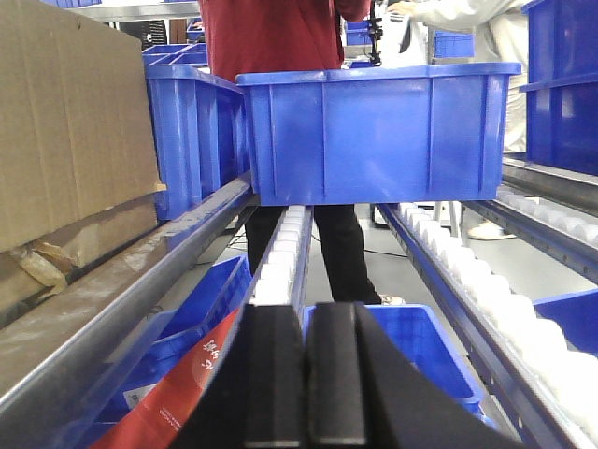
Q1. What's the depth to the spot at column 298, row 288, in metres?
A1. Approx. 0.403 metres

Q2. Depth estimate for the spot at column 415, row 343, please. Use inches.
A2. Approx. 42.0 inches

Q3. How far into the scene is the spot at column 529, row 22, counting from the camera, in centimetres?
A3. Approx. 90.6 centimetres

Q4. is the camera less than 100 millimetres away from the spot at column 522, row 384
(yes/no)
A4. No

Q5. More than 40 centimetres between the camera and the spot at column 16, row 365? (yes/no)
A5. No

